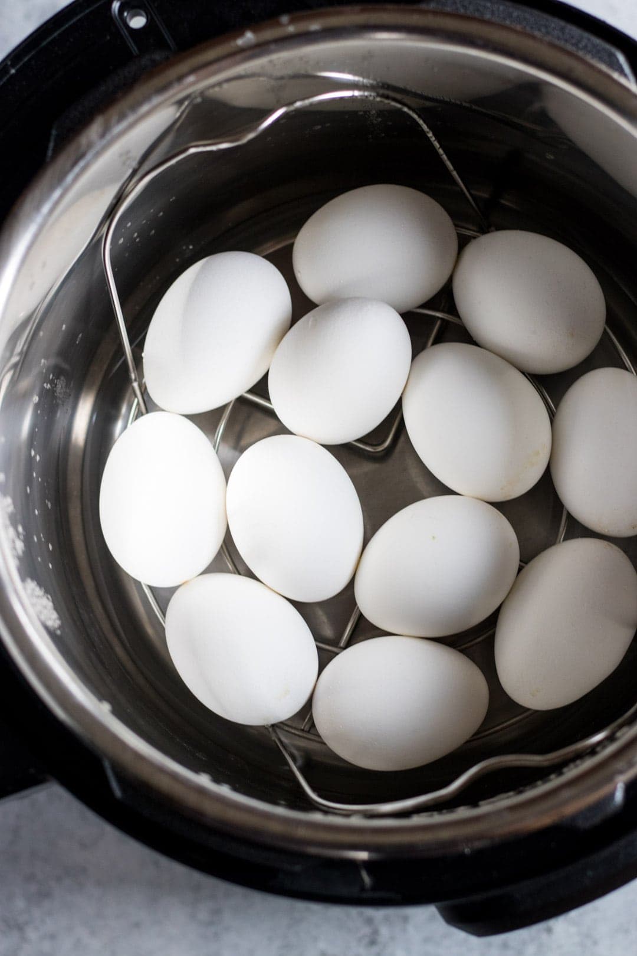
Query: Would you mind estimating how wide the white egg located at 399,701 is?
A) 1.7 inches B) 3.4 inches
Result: A
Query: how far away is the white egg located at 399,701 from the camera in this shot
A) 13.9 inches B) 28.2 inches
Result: A
